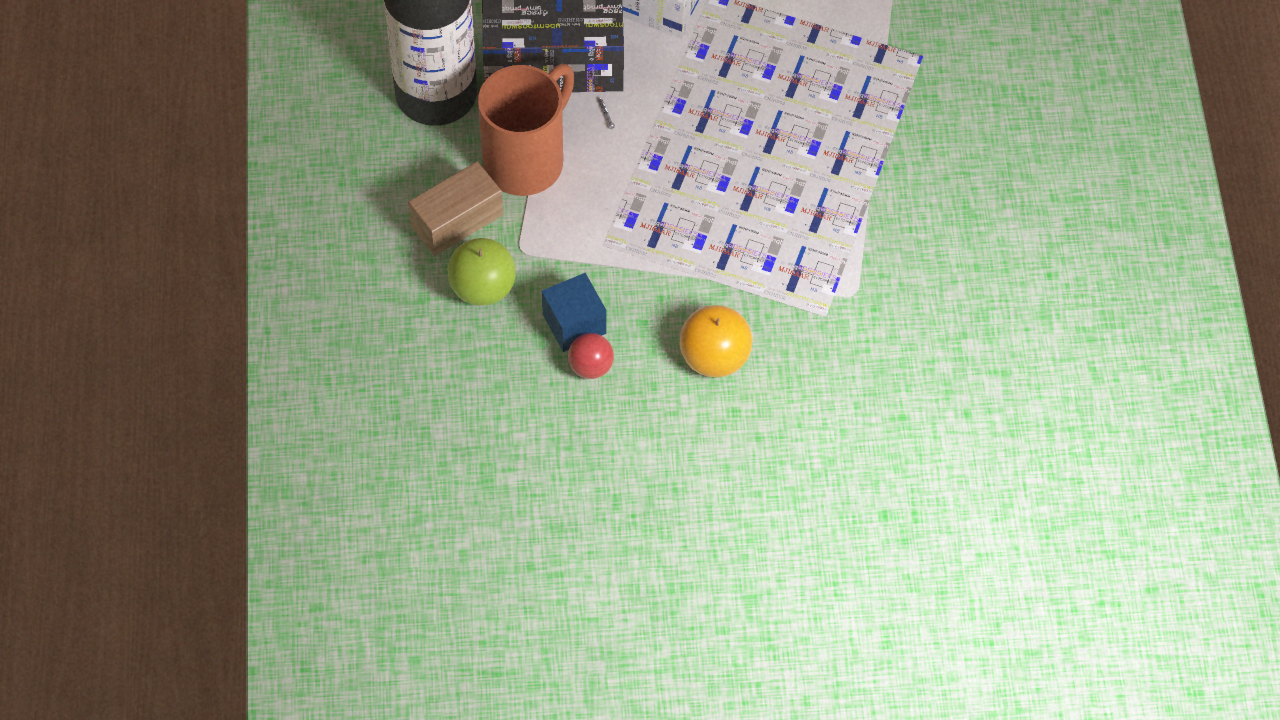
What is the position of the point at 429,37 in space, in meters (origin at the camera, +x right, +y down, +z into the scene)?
(-0.183, -0.280, 2.262)

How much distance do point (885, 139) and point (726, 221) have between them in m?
0.17

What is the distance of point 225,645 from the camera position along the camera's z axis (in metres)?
2.88

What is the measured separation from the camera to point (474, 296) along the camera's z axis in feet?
7.42

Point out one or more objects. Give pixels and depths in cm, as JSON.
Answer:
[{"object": "mug", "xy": [524, 111], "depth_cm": 235.4}, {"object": "box", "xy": [557, 39], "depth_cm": 234.2}]

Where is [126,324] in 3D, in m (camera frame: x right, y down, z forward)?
(-0.605, -0.042, 3.064)

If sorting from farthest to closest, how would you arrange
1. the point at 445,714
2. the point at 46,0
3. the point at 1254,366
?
the point at 46,0, the point at 1254,366, the point at 445,714

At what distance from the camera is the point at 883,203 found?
2.35 metres

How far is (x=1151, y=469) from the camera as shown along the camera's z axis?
223.1 cm

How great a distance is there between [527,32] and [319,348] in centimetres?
34.4

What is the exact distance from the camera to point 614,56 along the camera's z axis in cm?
235.3

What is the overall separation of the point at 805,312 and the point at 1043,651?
0.37 meters

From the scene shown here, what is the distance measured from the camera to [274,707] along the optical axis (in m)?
2.12

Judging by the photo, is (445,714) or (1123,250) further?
(1123,250)

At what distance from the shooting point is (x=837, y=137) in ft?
7.82

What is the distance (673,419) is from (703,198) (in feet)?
0.74

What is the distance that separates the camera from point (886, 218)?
2.35 meters

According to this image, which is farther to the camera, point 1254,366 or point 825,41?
point 825,41
